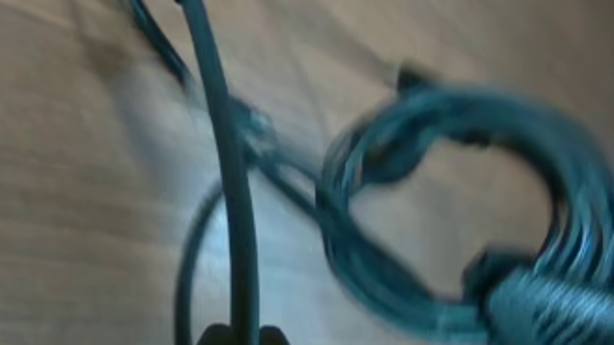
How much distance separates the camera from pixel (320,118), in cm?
34.5 centimeters
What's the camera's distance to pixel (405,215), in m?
0.416 meters
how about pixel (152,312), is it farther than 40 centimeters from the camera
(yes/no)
no
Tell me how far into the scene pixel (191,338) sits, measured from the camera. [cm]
28.6 centimeters
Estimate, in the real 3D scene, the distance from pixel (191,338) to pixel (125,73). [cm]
12.7 centimeters
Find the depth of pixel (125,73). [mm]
250 millimeters
